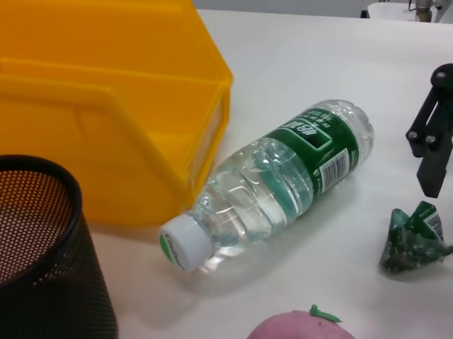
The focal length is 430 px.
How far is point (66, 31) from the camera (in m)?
0.350
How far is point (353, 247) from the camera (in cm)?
29.2
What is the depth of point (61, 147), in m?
0.261
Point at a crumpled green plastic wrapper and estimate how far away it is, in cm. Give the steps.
Pixel: (410, 241)
Endpoints: (400, 210), (420, 267)
Size in pixels = √((420 - 400)² + (267 - 210)²) = 60 px
Real size ≈ 3.6 cm
Distance from the camera = focal length · real size / size in pixels = 430 · 3.6 / 60 = 25.8 cm
